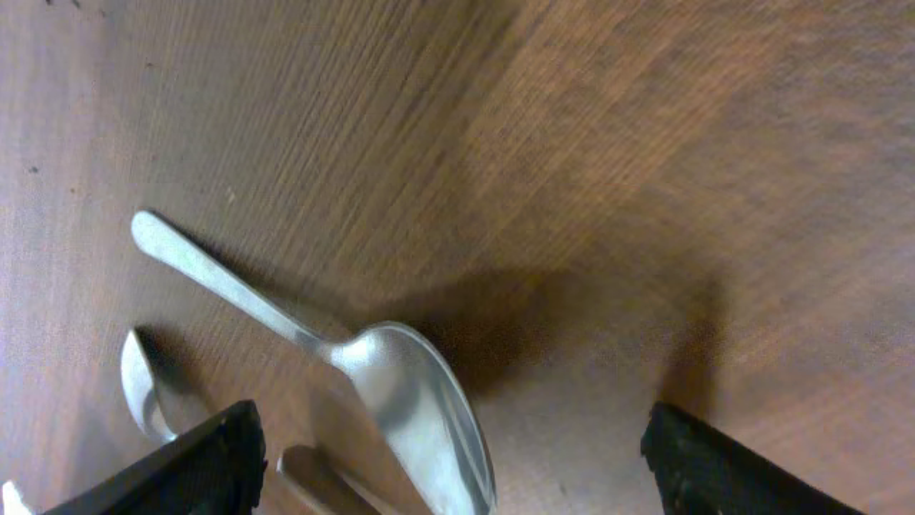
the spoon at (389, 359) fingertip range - 4.2 cm
